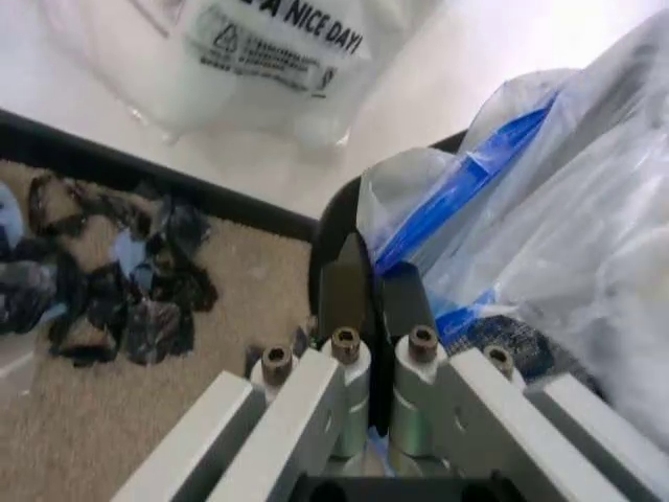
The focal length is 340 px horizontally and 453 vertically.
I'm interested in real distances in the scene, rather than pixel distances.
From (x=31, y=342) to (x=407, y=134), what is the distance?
0.49 m

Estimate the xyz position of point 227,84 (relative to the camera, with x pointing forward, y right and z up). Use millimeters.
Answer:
(258, -82, 100)

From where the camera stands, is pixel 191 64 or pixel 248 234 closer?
pixel 191 64

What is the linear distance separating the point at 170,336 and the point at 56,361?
11.1cm

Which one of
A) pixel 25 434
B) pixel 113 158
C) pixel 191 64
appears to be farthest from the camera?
pixel 113 158

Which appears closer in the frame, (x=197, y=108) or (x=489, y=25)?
(x=197, y=108)

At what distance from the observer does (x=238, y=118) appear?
0.29 m

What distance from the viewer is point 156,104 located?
242 millimetres

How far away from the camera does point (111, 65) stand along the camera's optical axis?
228 millimetres

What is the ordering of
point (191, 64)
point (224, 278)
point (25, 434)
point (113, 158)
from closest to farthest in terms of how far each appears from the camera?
point (191, 64)
point (25, 434)
point (113, 158)
point (224, 278)

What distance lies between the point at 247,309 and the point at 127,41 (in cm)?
34.3

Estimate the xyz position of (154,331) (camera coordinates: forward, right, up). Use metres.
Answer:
(0.400, -0.214, -0.065)

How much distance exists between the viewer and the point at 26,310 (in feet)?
1.05

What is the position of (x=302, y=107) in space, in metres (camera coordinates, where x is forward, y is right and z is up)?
(0.349, -0.033, 0.117)

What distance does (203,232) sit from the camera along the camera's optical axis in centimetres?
49.7

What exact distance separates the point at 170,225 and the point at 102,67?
24.9 centimetres

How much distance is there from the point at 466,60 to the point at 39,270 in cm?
52.4

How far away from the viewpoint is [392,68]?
416mm

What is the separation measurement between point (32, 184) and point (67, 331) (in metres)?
0.13

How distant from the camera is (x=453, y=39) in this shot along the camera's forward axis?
410 millimetres

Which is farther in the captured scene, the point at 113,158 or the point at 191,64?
the point at 113,158

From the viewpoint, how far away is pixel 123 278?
39.6 centimetres

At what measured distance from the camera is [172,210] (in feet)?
1.53
